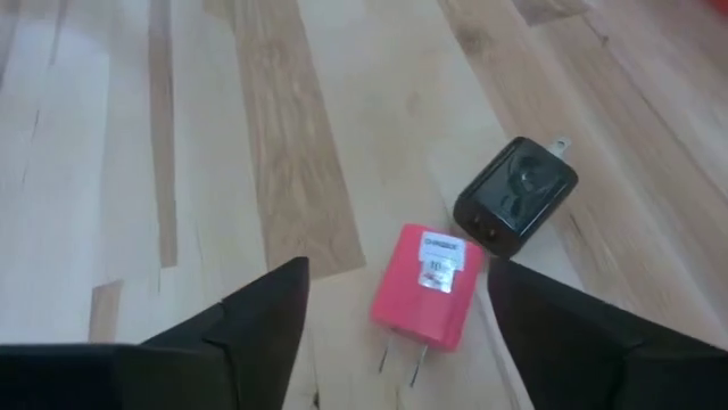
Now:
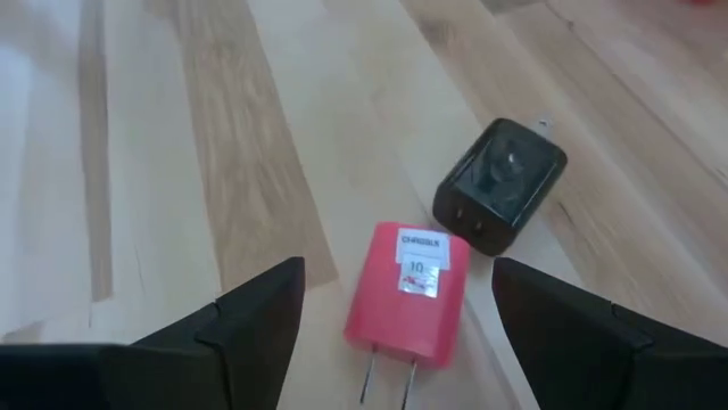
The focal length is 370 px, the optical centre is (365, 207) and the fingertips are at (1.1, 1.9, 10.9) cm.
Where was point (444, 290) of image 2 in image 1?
[457, 287]
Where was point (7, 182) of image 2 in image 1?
[91, 159]
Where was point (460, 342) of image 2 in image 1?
[466, 331]
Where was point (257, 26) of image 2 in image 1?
[306, 30]
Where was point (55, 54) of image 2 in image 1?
[128, 45]
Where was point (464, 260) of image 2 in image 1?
[477, 262]
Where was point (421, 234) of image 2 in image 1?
[441, 237]
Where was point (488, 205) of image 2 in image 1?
[501, 216]
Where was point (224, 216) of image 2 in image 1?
[271, 204]
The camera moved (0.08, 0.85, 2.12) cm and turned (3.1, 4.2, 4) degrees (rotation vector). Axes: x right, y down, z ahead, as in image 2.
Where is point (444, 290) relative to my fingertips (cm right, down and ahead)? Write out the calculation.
Match in image 1: (457, 287)
Lens distortion: small
With the camera's turn undone = (457, 287) rotated by (-3.1, -4.2, -4) degrees = (436, 301)
Shift in y = 301 - 290 = 11 px
Pixels from centre = 301 - 207 = 94 px
Depth = (focal length * move down - pixels from centre * move ahead) / shift = (370 * 0.85 - 94 * 2.12) / 11 = (314.5 - 199.28) / 11 = 115.22 / 11 = 10.5 cm
Right of the camera = (x - centre x) * depth / focal length = (444 - 365) * 10.5 / 370 = 2.2 cm
Down from the camera = (y - centre y) * depth / focal length = (290 - 207) * 10.5 / 370 = 2.4 cm
From the fingertips = (right, down, depth) - fingertips = (2.2, 2.4, 10.5) - (1.1, 1.9, 10.9) = (1.1, 0.5, -0.4) cm
Would the fingertips close on that exact spot? yes
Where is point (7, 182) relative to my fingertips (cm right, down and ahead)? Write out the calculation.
Match in image 1: (91, 159)
Lens distortion: small
With the camera's turn undone = (91, 159) rotated by (-3.1, -4.2, -4) degrees = (46, 198)
Shift in x = 46 - 7 = 39 px
Pixels from centre = 46 - 365 = -319 px
Depth = (focal length * move right - pixels from centre * move ahead) / shift = (370 * 0.08 - (-319) * 2.12) / 39 = (29.6 - (-676.28)) / 39 = 705.88 / 39 = 18.1 cm
Right of the camera: about -17.8 cm
Down from the camera: about -1.2 cm
From the fingertips = (right, down, depth) - fingertips = (-17.8, -1.2, 18.1) - (1.1, 1.9, 10.9) = (-18.9, -3.1, 7.2) cm
Would the fingertips close on that exact spot? no
